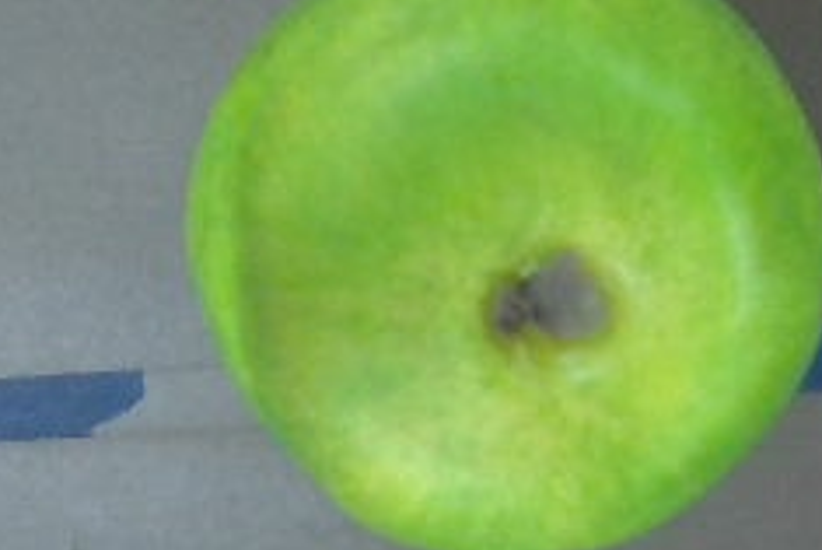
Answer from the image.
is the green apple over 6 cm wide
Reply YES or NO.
YES

